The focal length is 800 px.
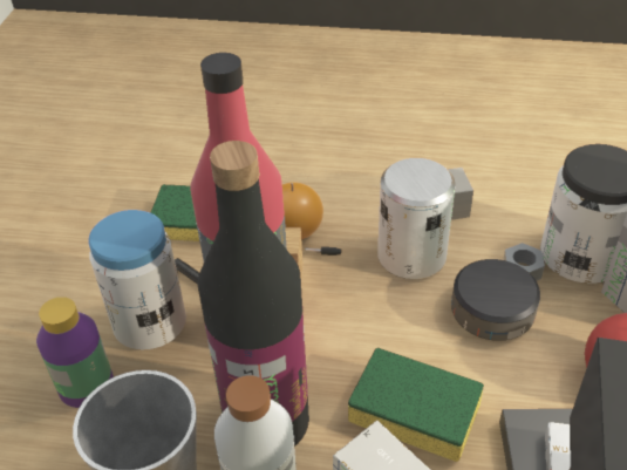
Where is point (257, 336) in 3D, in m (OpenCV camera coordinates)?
(-0.041, 0.074, 0.576)

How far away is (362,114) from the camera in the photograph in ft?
3.449

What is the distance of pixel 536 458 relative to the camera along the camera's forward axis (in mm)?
655

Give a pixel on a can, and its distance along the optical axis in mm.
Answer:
(495,299), 765 mm

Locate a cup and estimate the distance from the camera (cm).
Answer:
[138,438], 66.6 cm

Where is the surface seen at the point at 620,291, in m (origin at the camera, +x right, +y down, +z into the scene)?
(0.307, 0.056, 0.785)

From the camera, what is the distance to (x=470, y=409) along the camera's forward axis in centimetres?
68.1

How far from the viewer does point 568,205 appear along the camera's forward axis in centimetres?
76.7

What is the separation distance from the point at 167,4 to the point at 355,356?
717 millimetres

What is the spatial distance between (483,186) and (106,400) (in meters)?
0.515

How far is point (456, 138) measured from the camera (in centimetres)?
100.7

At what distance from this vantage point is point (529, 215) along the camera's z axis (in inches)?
35.47

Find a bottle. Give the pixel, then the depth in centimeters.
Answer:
[252, 292], 55.4 centimeters

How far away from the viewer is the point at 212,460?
2.262ft

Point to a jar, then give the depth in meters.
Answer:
[137, 278], 0.705 meters

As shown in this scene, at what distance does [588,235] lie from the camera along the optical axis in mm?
771

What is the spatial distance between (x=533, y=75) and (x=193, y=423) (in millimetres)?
746
